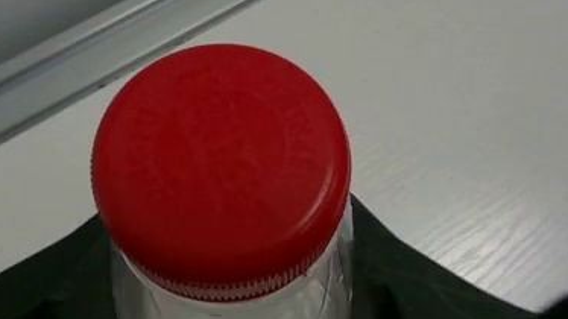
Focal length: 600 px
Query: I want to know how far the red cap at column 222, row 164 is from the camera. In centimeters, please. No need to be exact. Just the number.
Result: 8
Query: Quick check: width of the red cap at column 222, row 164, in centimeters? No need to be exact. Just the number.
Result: 4
